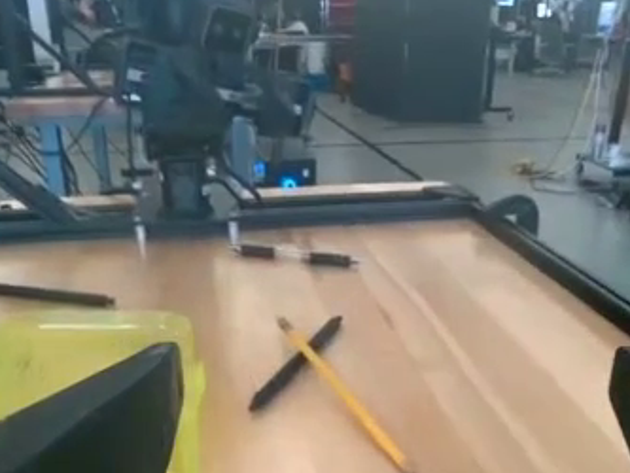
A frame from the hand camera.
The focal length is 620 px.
Prompt: Guess how far the spot at pixel (485, 284) is from the lens. Measure in centimetres.
Response: 60.4

Prompt: Estimate the distance from the camera to the spot at pixel (122, 341). Measure in centimetres.
Response: 48.2

Prompt: Please report the distance between the lens and the spot at pixel (297, 4). Measure in centimetres.
Response: 440.9

